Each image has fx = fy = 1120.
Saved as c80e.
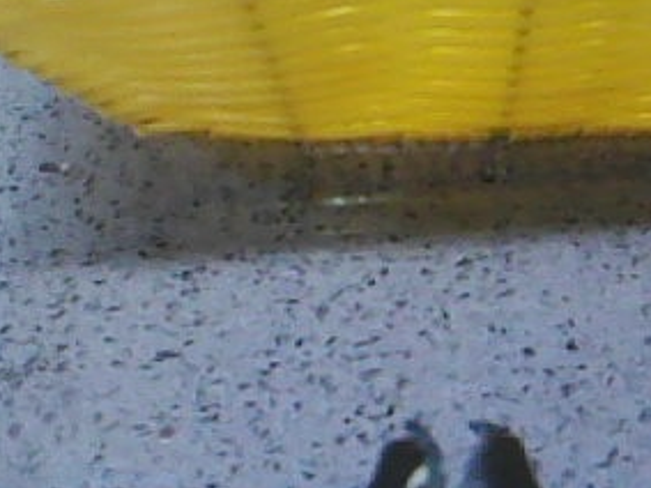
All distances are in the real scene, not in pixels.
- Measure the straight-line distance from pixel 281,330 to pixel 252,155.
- Estimated: 0.053m.
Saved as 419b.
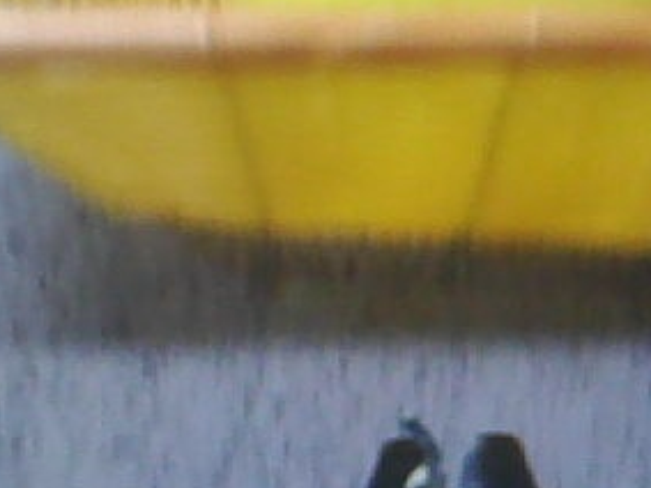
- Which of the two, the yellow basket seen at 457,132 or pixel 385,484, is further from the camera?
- The yellow basket seen at 457,132 is further.
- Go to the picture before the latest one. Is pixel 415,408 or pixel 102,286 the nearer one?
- Pixel 415,408 is in front.
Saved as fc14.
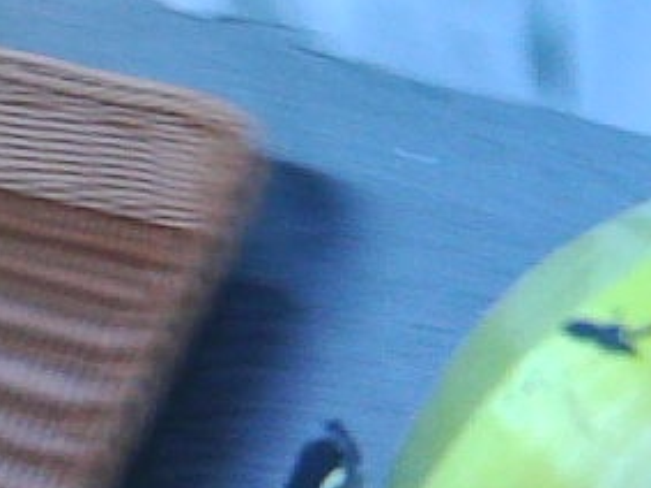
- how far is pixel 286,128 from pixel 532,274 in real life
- Straight line: 0.453m.
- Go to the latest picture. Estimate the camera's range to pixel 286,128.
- Estimated at 0.542m.
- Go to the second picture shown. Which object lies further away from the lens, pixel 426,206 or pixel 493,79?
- That's pixel 426,206.
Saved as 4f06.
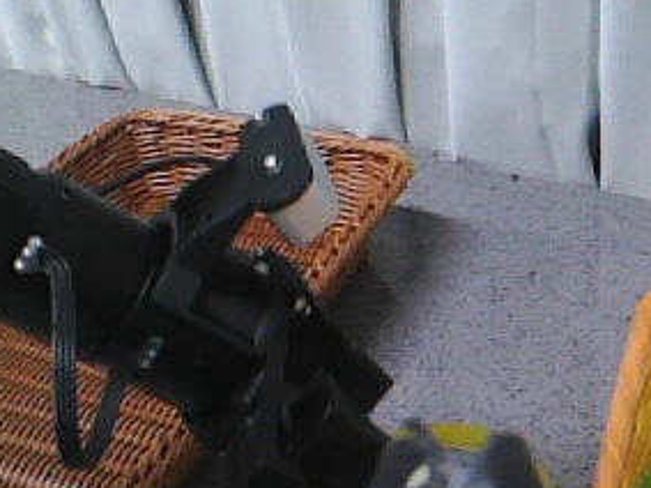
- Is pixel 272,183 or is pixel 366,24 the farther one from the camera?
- Farther: pixel 366,24
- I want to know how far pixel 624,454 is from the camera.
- 0.491m.
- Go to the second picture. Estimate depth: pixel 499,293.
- About 0.230m.
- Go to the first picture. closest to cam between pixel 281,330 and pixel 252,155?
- Pixel 281,330, by the look of it.
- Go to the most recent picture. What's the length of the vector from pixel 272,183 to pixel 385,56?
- 0.432m
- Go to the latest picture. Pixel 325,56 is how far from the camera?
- The depth is 0.842m.
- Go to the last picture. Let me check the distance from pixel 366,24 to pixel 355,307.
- Looks like 0.224m.
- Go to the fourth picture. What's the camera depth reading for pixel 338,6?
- Estimated at 0.811m.
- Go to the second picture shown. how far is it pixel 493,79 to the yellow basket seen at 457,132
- roughly 0.017m
